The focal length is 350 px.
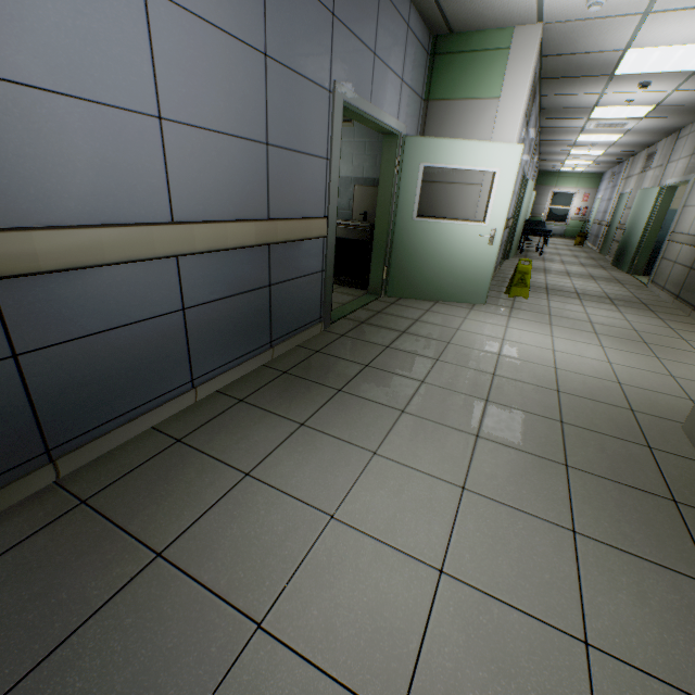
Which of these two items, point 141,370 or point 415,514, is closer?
point 415,514

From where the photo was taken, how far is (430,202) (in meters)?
5.15

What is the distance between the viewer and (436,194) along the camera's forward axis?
5.08 meters

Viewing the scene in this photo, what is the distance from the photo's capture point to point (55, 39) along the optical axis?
1296 millimetres

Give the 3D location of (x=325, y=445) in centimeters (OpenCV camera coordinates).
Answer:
(-13, 57, 202)

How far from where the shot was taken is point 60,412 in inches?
63.8

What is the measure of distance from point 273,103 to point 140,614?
2796 millimetres

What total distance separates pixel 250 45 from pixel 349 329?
8.00ft

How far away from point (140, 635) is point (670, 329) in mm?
6278

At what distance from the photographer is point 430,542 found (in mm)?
1500

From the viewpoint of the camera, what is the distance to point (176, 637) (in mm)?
1119

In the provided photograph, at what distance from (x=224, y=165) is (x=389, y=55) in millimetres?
2701

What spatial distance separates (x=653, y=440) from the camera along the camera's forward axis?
7.59 feet

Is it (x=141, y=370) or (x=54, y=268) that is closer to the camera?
(x=54, y=268)

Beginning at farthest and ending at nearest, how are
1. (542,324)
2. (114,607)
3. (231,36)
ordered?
(542,324), (231,36), (114,607)

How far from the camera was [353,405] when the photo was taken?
7.98 ft

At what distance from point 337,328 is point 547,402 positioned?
210 centimetres

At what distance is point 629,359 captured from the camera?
3.58 metres

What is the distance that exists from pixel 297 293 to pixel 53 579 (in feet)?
7.81

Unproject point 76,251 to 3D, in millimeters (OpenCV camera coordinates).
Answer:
(-1146, -406, 1470)

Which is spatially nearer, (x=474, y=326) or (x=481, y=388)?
(x=481, y=388)

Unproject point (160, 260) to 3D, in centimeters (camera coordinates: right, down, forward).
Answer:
(-101, -47, 188)

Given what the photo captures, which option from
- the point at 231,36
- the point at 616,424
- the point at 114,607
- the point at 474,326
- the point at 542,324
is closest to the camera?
the point at 114,607
